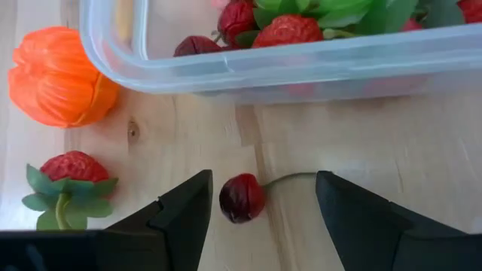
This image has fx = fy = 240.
Is the strawberry at (68, 169)'s pixel column index in the image lower than the dark red cherry at (242, 198)'s?
yes

If the strawberry at (68, 169) got shoved away from the dark red cherry at (242, 198), would it move to the right from the camera's view?
no

